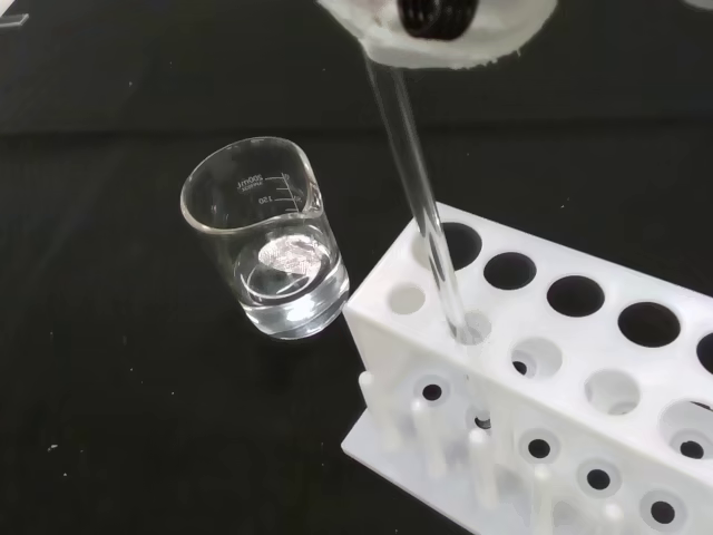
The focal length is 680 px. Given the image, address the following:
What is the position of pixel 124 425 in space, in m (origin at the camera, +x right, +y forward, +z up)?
(-0.133, 0.387, -0.089)

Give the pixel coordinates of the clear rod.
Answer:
[420,201]

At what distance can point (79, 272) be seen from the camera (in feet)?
1.549

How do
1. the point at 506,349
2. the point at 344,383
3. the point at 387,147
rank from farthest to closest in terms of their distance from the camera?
the point at 387,147, the point at 344,383, the point at 506,349

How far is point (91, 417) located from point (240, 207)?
0.148 meters

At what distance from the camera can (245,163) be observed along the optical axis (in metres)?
0.370

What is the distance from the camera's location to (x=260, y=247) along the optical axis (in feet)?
1.111

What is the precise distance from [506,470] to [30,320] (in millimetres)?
321

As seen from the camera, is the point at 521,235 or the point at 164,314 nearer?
the point at 521,235

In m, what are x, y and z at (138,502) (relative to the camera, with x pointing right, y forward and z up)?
(-0.114, 0.356, -0.121)

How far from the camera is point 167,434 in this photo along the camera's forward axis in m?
0.378

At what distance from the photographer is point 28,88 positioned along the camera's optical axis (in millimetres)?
644

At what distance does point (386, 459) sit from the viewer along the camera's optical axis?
33.9 cm

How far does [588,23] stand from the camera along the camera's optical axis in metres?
0.527

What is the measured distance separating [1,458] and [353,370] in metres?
0.207

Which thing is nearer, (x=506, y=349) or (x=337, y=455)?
(x=506, y=349)

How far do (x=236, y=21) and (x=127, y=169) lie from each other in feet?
0.654

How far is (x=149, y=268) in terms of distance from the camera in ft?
1.513
